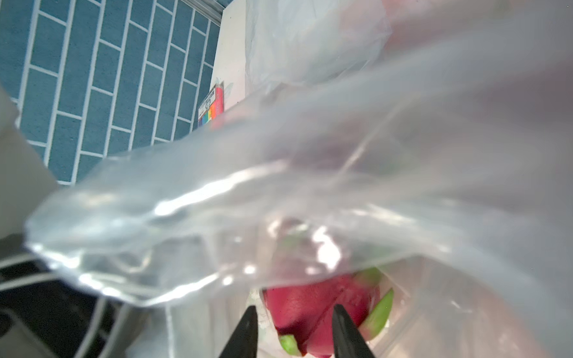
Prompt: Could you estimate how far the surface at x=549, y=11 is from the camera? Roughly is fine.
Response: about 14 cm

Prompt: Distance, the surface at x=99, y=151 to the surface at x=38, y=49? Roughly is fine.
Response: about 18 cm

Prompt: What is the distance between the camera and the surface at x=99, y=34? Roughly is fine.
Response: about 46 cm

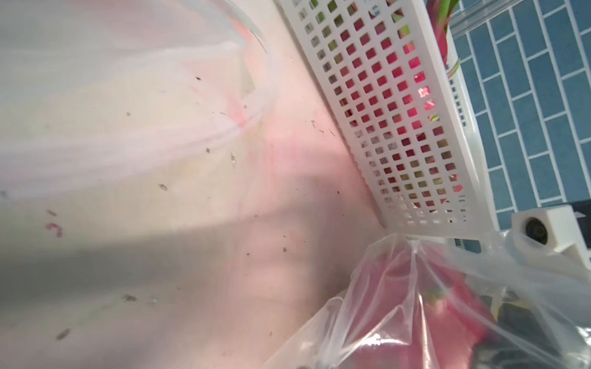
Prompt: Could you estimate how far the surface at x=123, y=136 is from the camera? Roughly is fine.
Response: about 12 cm

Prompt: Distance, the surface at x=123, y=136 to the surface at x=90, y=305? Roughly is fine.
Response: about 6 cm

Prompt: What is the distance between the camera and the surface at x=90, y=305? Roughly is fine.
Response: about 10 cm

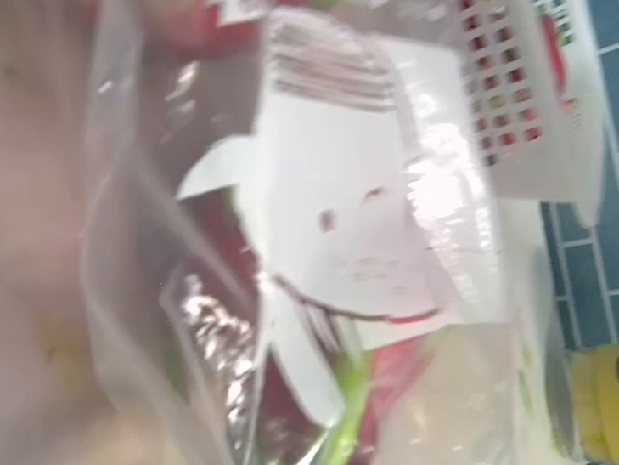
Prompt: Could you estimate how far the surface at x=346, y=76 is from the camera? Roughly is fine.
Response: about 13 cm

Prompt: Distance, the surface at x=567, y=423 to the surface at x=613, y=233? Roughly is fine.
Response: about 25 cm

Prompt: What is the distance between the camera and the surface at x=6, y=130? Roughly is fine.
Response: about 16 cm

